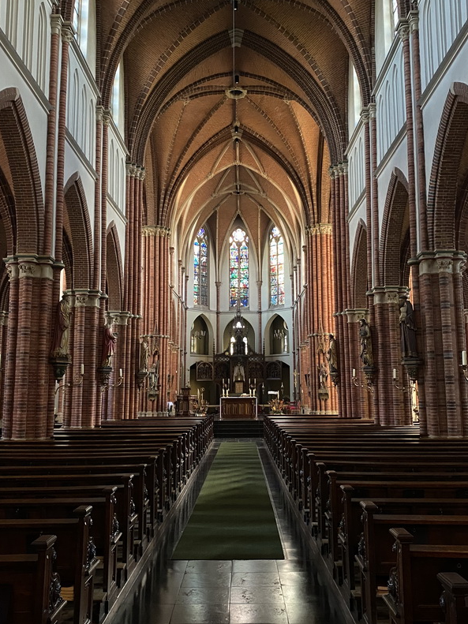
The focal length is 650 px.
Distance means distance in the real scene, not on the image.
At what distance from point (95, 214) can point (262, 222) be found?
3327 centimetres

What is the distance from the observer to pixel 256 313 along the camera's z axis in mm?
54500

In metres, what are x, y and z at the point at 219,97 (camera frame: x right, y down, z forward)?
(-0.81, -11.63, 34.84)

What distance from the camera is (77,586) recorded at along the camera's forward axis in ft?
16.0

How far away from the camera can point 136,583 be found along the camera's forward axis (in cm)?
696

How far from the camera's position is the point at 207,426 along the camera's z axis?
26.3 m

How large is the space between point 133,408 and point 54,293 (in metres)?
11.4

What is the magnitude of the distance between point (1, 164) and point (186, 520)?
1131 centimetres

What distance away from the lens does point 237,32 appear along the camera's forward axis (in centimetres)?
2794

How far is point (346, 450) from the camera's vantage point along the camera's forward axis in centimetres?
1094

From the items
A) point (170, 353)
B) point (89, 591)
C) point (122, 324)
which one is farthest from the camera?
point (170, 353)

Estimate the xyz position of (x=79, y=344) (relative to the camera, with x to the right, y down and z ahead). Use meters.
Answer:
(-4.95, 1.03, 20.70)

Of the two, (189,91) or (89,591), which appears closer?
(89,591)

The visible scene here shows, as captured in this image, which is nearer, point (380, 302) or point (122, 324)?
point (380, 302)

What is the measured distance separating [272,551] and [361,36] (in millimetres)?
18962

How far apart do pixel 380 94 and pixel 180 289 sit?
28.9 meters

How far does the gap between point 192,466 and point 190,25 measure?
1826 cm

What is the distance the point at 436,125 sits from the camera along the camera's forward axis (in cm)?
1497

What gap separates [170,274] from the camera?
40.1 meters

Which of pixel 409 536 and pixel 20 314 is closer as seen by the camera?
pixel 409 536

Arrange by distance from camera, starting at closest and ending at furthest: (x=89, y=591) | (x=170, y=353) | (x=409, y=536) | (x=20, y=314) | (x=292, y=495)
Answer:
(x=409, y=536) < (x=89, y=591) < (x=292, y=495) < (x=20, y=314) < (x=170, y=353)

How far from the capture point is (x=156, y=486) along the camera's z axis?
1017cm

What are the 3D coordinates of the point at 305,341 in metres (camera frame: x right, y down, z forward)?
(4.38, 1.83, 39.42)
